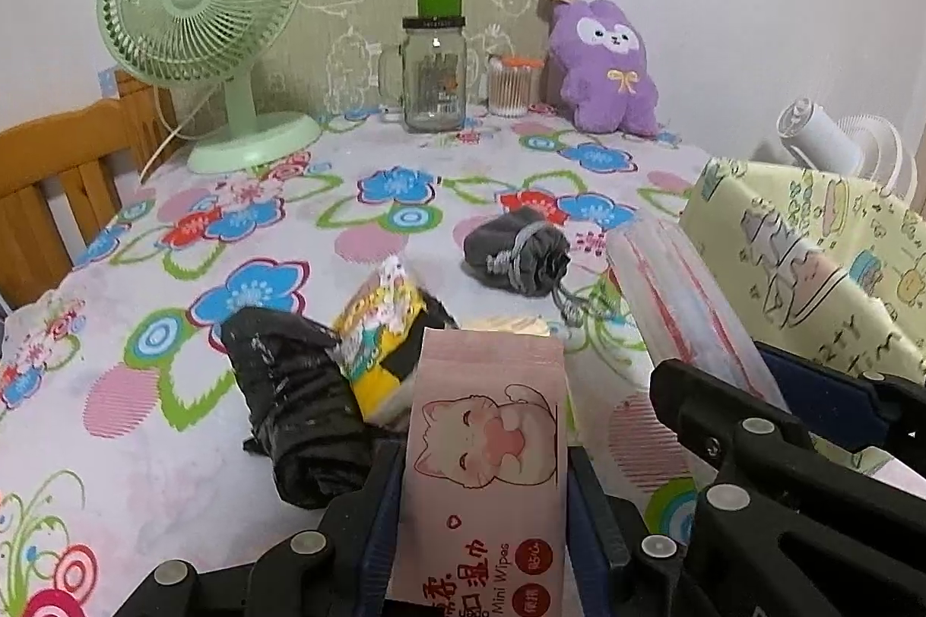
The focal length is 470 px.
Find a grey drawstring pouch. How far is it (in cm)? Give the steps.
Position in the image: (511, 259)
Edge pixels: (519, 293), (552, 225)
Apparent size = sqrt((552 - 519)**2 + (293 - 225)**2) = 76 px
Real size ~ 4.4 cm
Depth = focal length * real size / apparent size = 470 * 4.4 / 76 = 27.2 cm
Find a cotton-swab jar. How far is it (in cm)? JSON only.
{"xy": [514, 84], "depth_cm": 54.4}
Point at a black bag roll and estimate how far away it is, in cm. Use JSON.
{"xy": [298, 405], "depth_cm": 17.8}
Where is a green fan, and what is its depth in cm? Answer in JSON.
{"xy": [207, 32], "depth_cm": 31.2}
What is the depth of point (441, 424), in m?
0.113
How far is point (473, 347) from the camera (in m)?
0.124
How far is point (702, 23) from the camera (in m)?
0.575
